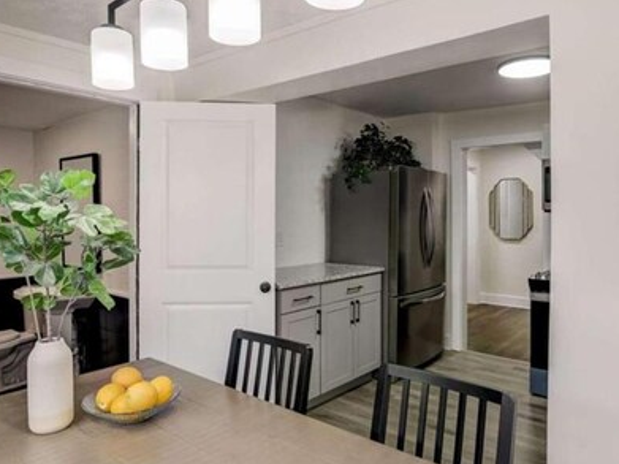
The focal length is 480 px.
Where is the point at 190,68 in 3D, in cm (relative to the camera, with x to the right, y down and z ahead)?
(-78, -108, 316)

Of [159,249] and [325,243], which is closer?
[159,249]

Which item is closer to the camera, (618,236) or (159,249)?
(618,236)

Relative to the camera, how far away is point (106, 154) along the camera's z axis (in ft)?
13.2

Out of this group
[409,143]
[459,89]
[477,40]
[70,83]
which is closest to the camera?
[477,40]

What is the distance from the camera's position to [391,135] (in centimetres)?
490

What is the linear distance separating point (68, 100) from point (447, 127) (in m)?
3.35

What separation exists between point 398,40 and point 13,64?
199cm

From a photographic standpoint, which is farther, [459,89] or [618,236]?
[459,89]

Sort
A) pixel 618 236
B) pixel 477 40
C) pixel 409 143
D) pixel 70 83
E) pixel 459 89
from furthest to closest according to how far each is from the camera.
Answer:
pixel 409 143, pixel 459 89, pixel 70 83, pixel 477 40, pixel 618 236

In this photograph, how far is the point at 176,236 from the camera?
2.86 m

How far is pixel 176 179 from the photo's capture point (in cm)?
285

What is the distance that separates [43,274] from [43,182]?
243 mm

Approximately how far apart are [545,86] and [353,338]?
242 centimetres

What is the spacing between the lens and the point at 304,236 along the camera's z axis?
4.13 metres

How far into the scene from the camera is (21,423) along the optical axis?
4.56 ft

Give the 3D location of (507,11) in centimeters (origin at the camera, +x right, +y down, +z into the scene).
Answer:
(76, -84, 175)

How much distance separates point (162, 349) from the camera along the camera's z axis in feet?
9.43

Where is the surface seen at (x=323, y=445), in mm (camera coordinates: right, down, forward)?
(39, 529, 1224)

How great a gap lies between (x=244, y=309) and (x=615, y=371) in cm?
191

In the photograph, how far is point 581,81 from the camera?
5.27 ft

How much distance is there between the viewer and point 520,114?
13.8 ft

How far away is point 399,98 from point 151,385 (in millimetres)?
3308
